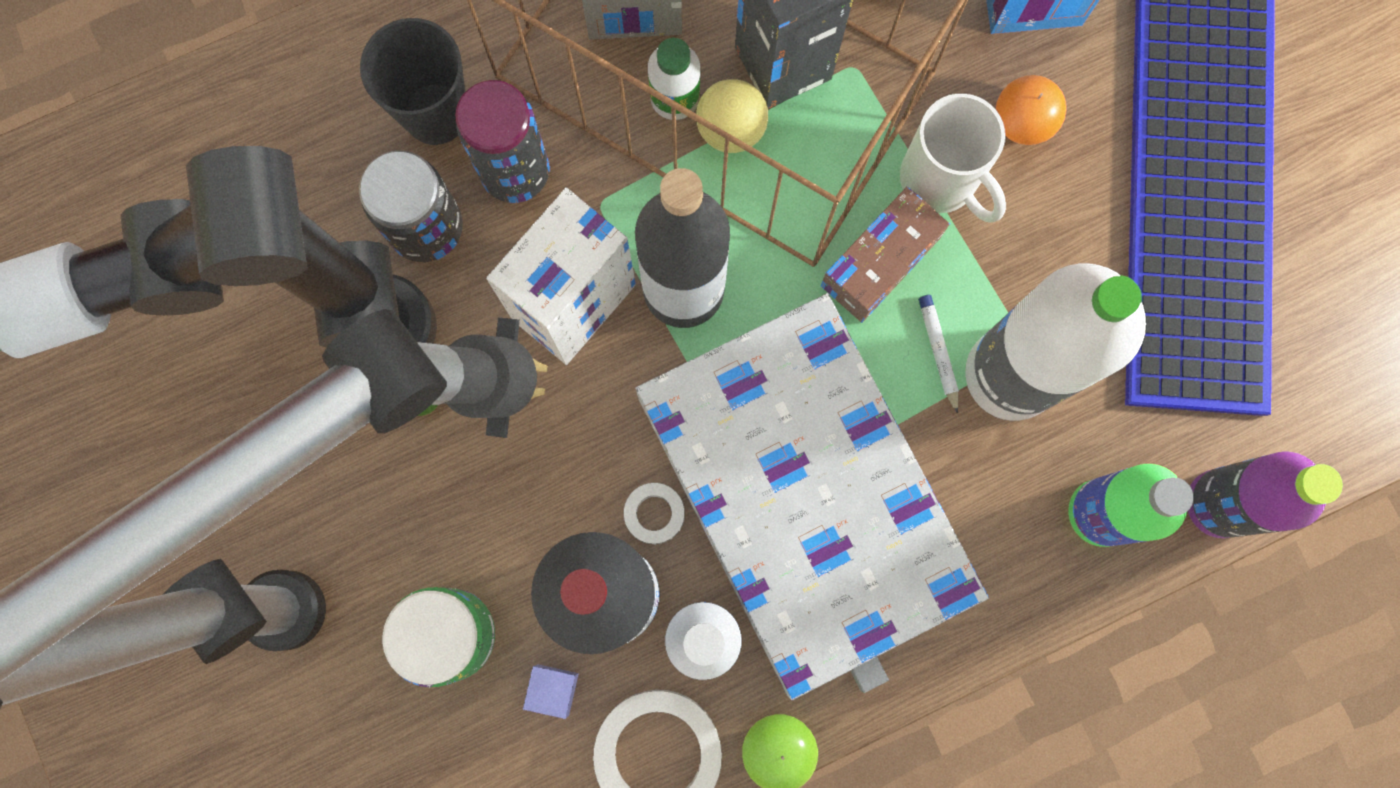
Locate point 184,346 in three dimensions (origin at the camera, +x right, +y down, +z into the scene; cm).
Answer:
(-47.6, -4.4, 122.9)

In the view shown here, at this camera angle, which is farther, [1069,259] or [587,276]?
[1069,259]

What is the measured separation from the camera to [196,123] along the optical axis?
4.142 feet

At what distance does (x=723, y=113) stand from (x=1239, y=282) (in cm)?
50.0

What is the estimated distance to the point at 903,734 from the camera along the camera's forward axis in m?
1.841

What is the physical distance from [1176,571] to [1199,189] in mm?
355

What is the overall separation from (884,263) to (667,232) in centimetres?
26.5

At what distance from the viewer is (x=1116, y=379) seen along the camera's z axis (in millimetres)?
1230

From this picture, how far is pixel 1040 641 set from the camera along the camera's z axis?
3.910 feet

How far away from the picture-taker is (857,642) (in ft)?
3.712

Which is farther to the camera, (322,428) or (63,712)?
(63,712)

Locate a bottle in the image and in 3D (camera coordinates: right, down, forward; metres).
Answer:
[1057, 342], at (0.263, -0.038, 0.979)

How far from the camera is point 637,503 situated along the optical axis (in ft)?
3.904

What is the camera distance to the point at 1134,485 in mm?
1069

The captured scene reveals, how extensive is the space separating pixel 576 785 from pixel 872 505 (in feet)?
1.175

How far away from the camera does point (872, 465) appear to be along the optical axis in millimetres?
1155

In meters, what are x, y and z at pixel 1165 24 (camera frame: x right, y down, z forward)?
(0.443, -0.352, 1.266)

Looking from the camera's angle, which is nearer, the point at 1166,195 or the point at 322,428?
the point at 322,428
